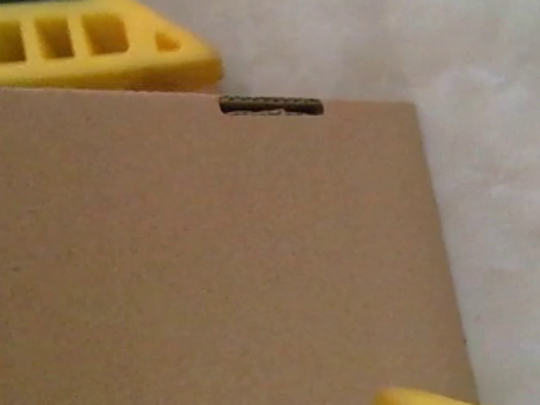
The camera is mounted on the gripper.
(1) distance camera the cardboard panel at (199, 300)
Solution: 12.1 centimetres.
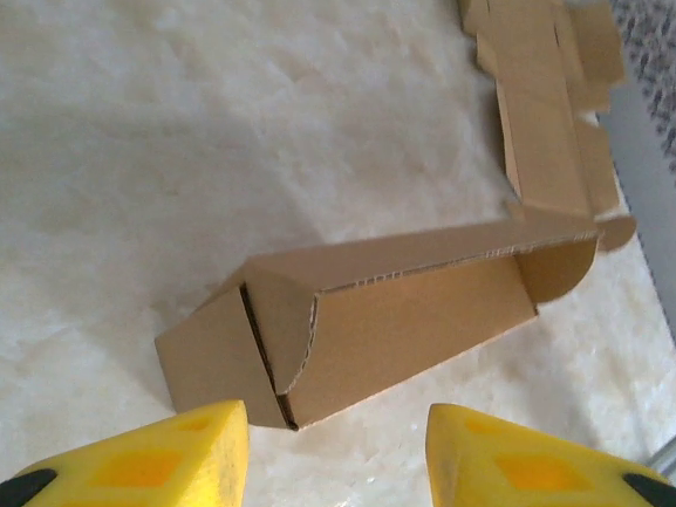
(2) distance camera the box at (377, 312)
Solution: 18.2 centimetres.
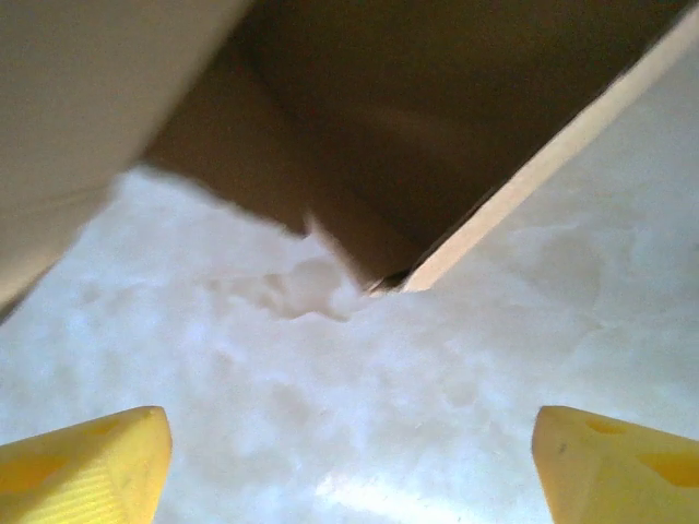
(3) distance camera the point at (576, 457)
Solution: 7.8 centimetres.
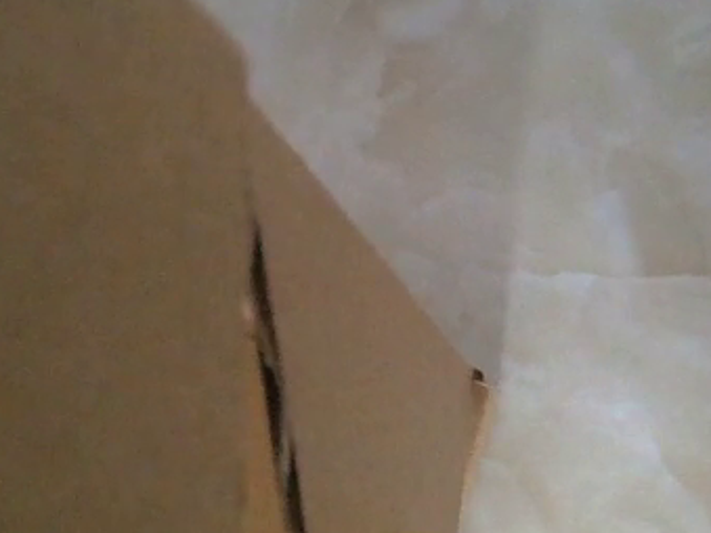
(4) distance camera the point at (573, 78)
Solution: 24.4 centimetres.
